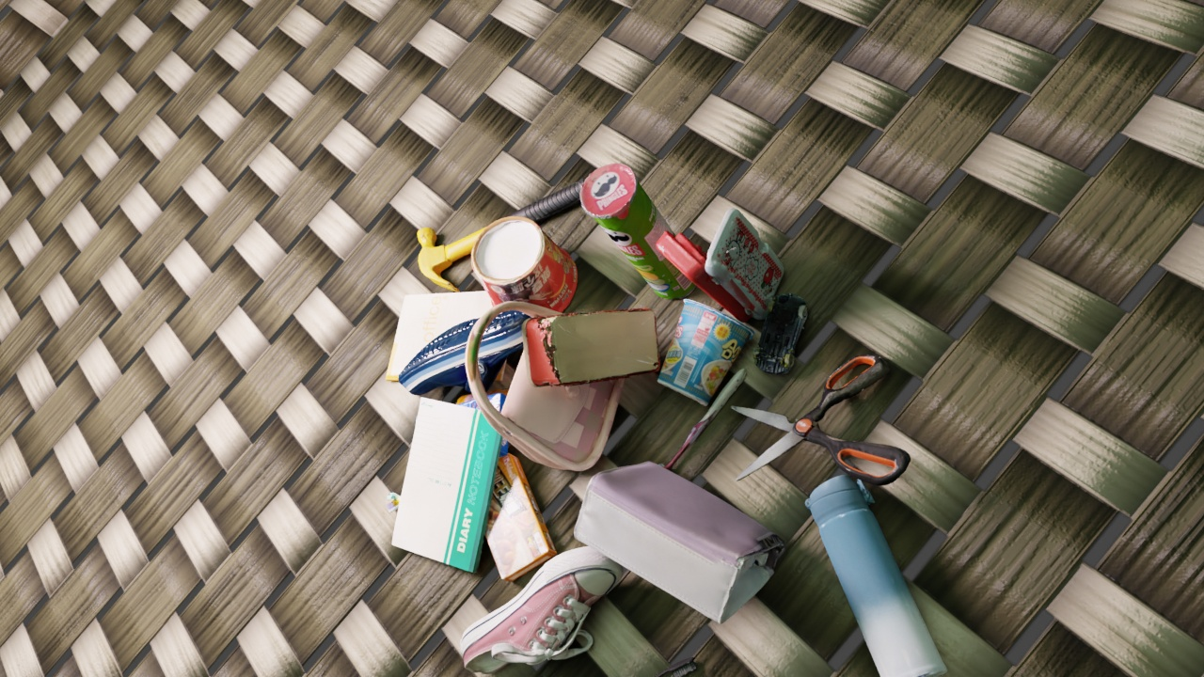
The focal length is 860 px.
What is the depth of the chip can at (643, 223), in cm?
108.5
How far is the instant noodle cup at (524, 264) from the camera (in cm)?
122.1
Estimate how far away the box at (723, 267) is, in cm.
103.8
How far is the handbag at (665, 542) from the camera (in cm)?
97.0
